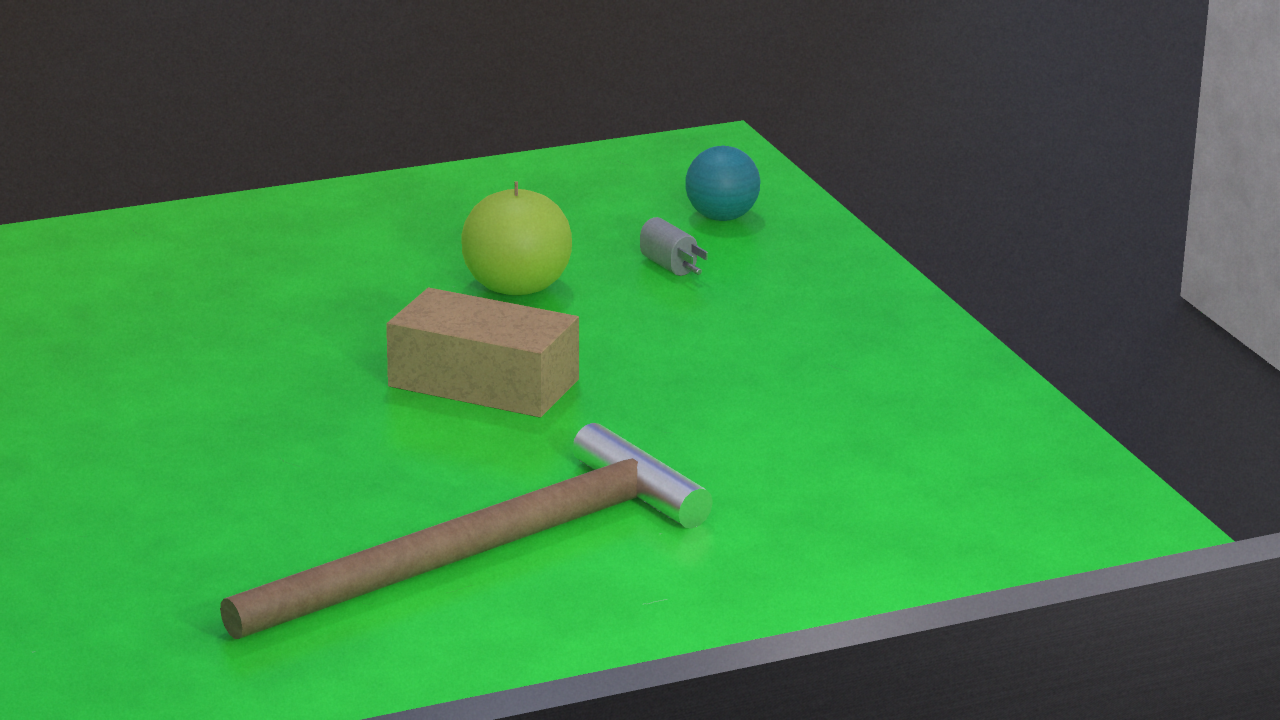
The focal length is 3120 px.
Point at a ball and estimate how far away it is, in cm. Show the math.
Pixel: (722, 183)
Opposite edges: (722, 146), (722, 220)
Apparent size = 220 - 146 = 74 px
True size ≈ 5.5 cm
Distance = focal length * true size / apparent size = 3120 * 5.5 / 74 = 231.9 cm
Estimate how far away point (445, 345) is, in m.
2.071
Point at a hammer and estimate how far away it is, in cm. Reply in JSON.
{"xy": [478, 532], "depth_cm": 188.4}
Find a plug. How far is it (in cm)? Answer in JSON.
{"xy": [670, 247], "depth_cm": 225.8}
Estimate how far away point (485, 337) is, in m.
2.063
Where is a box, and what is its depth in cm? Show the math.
Pixel: (483, 352)
Opposite edges: (387, 334), (578, 370)
Apparent size = sqrt((578 - 387)^2 + (370 - 334)^2) = 194 px
True size ≈ 13.0 cm
Distance = focal length * true size / apparent size = 3120 * 13.0 / 194 = 209.1 cm
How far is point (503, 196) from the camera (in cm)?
221.6
